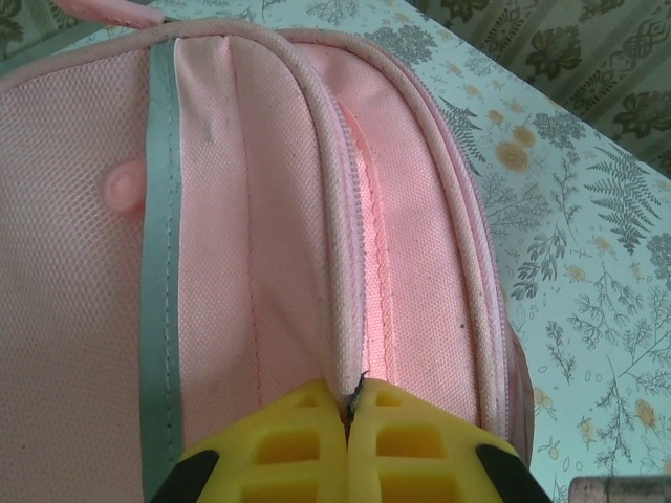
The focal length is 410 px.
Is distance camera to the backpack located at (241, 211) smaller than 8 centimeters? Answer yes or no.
no
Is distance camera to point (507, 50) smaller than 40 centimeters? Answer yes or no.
no
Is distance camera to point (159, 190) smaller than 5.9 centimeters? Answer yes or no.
no
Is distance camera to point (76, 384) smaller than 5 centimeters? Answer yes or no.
no
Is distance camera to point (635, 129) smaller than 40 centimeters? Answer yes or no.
no
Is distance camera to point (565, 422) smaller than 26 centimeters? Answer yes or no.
no
